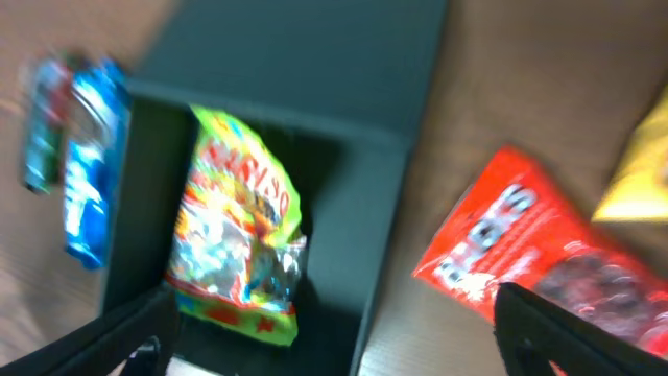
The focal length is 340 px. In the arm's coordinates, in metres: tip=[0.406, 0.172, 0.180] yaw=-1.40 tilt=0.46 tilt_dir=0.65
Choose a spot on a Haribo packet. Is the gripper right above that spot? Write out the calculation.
Haribo packet: pixel (240, 240)
Spot straight below the gripper: (382, 223)
Offset right in the image: about -0.109 m
Offset up in the image: about -0.014 m
Image right, in the arm's axes = (cos(yaw), sin(yaw)) = (cos(-1.40), sin(-1.40)) = (0.170, -0.985)
Image up, in the arm's axes = (-sin(yaw), cos(yaw)) = (0.985, 0.170)
Move = offset right * image right + offset up * image up = -0.109 * (0.170, -0.985) + (-0.014) * (0.985, 0.170) = (-0.032, 0.105) m
Target = tip + move = (0.406, 0.172) + (-0.032, 0.105) = (0.374, 0.277) m
Distance to move = sqrt((-0.032)^2 + 0.105^2) = 0.110 m
Lined up (within 0.02 m)? 0.110 >= 0.02, so no
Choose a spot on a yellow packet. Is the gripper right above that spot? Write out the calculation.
Yellow packet: pixel (634, 202)
Spot straight below the gripper: (382, 223)
Offset right in the image: about 0.160 m
Offset up in the image: about 0.023 m
Image right, in the arm's axes = (cos(yaw), sin(yaw)) = (cos(-1.40), sin(-1.40)) = (0.170, -0.985)
Image up, in the arm's axes = (-sin(yaw), cos(yaw)) = (0.985, 0.170)
Move = offset right * image right + offset up * image up = 0.160 * (0.170, -0.985) + 0.023 * (0.985, 0.170) = (0.050, -0.154) m
Target = tip + move = (0.406, 0.172) + (0.050, -0.154) = (0.456, 0.018) m
Distance to move = sqrt(0.050^2 + (-0.154)^2) = 0.162 m
Lined up (within 0.02 m)? 0.162 >= 0.02, so no
